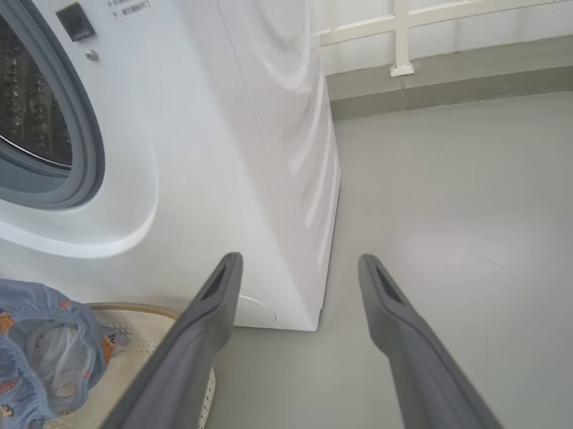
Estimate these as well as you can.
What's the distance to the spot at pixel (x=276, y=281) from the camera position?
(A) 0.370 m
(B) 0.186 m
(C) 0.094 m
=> (A)
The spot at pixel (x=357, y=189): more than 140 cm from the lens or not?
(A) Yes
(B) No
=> (B)
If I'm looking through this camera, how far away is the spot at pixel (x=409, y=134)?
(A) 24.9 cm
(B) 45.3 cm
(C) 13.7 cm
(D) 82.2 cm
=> (D)
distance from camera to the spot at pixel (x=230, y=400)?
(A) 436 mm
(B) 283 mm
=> (A)
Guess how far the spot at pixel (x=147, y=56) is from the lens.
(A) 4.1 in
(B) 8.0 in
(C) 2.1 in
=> (B)
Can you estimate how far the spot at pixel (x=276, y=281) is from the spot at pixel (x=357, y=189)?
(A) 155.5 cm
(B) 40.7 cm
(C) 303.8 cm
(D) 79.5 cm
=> (B)
